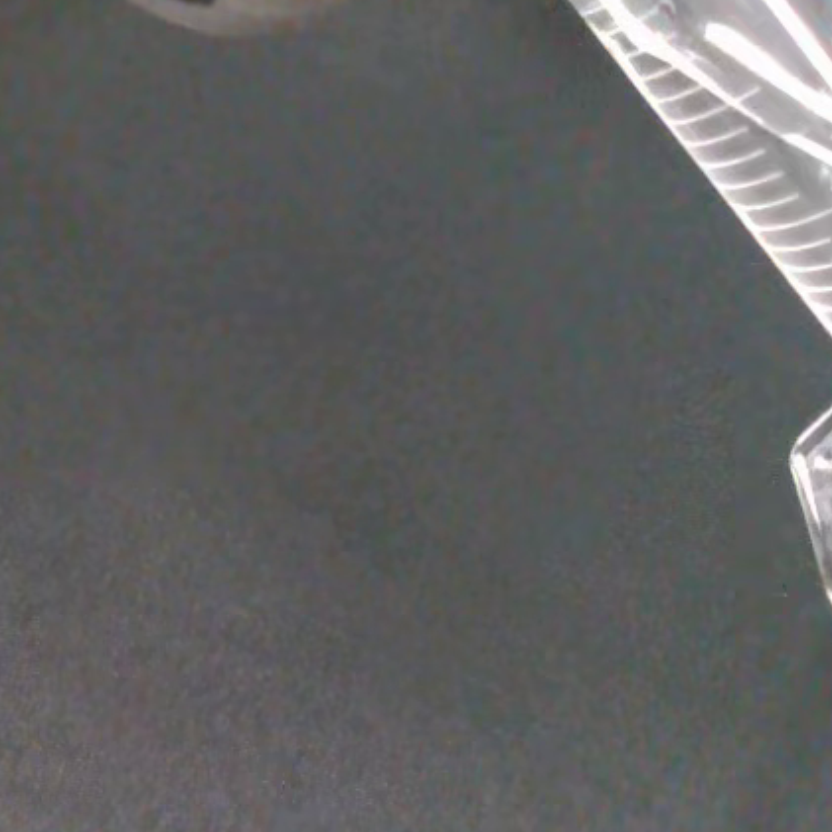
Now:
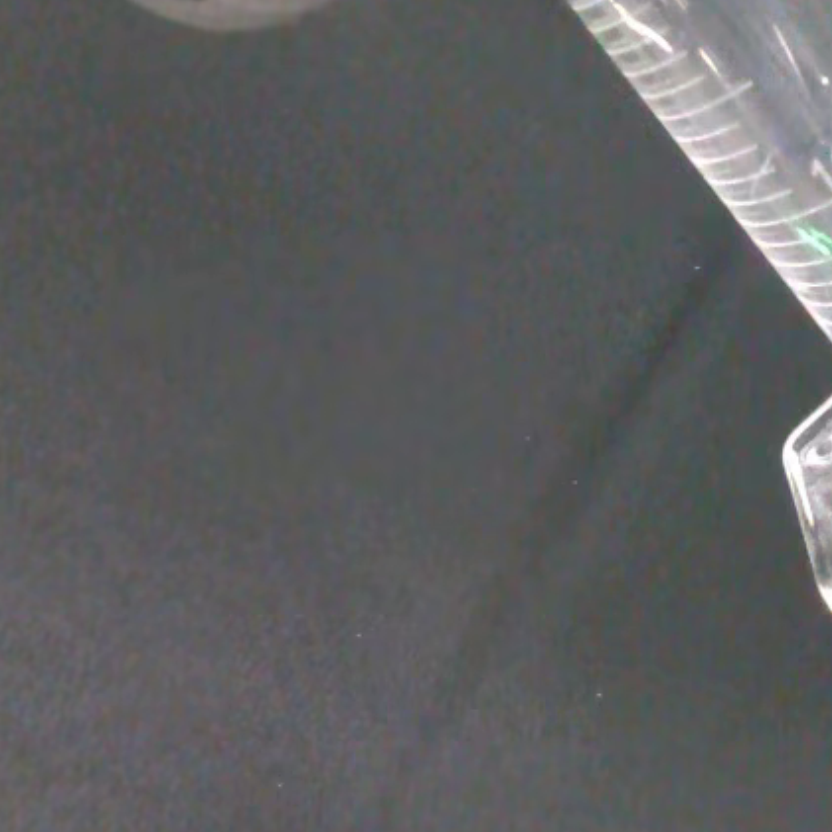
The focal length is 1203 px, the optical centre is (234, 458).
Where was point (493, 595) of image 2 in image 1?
[755, 794]
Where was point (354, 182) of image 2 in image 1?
[549, 301]
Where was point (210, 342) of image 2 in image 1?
[387, 482]
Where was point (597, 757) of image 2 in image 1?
out of view
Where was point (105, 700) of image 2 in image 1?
out of view
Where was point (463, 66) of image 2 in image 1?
[671, 169]
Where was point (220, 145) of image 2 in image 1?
[392, 267]
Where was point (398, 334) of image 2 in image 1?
[611, 472]
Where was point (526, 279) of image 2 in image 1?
[768, 405]
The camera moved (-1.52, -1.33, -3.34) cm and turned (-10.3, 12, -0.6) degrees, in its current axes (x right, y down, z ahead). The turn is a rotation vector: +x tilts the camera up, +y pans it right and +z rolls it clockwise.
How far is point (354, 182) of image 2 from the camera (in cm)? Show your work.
In image 1: (549, 301)
Lens distortion: small
Corrected for the turn = (549, 301) rotated by (10.3, -12, 0.6) degrees = (299, 84)
Disparity in y = 84 − 182 = -98 px
Pixels from centre = 84 − 458 = -374 px
Depth = (focal length × move down − pixels from centre × move ahead) / disparity = (1203 × (-1.33) − (-374) × (-3.34)) / (-98) = (-1599.99 − 1249.16) / (-98) = -2849.15 / (-98) = 29.1 cm
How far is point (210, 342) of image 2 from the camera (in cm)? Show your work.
In image 1: (387, 482)
Lens distortion: small
Corrected for the turn = (387, 482) rotated by (10.3, -12, 0.6) degrees = (135, 264)
Disparity in y = 264 − 342 = -78 px
Pixels from centre = 264 − 458 = -194 px
Depth = (focal length × move down − pixels from centre × move ahead) / disparity = (1203 × (-1.33) − (-194) × (-3.34)) / (-78) = (-1599.99 − 647.96) / (-78) = -2247.95 / (-78) = 28.8 cm
